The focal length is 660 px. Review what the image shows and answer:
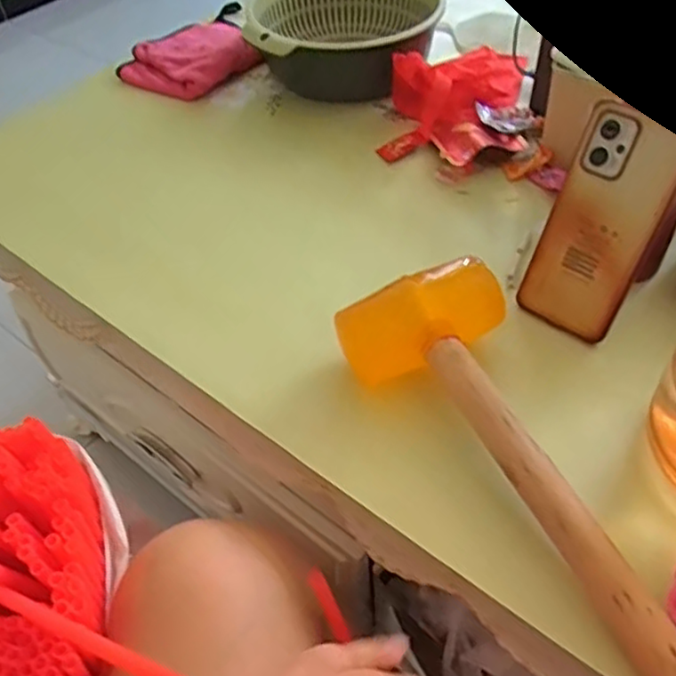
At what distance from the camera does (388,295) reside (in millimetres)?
471

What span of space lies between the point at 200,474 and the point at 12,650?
1.198 feet

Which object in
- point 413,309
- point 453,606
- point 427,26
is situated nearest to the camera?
point 413,309

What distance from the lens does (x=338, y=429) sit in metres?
0.478

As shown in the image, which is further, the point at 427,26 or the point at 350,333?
the point at 427,26

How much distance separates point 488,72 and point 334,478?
51.4 centimetres

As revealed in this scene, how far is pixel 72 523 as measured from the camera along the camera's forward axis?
16.29 inches

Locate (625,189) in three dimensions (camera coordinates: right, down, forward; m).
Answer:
(0.204, -0.105, 0.468)

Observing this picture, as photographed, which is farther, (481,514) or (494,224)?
(494,224)

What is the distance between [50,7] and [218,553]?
7.648 ft

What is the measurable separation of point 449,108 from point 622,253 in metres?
0.306

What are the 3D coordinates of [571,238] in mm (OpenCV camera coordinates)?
(177, -75, 499)

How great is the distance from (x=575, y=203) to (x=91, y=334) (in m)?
0.418

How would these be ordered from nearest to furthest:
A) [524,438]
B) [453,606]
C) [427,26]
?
[524,438], [453,606], [427,26]

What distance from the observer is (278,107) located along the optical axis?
79.8 centimetres

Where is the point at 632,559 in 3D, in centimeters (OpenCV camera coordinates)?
(17.7, 13.3, 39.7)

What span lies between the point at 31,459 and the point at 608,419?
40.5cm

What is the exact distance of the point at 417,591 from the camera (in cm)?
60.6

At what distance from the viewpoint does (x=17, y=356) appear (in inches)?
67.03

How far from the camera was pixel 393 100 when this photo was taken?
765 mm

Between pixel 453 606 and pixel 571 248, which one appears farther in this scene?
pixel 453 606

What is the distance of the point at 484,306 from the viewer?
0.478m

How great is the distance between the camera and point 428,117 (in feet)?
2.257
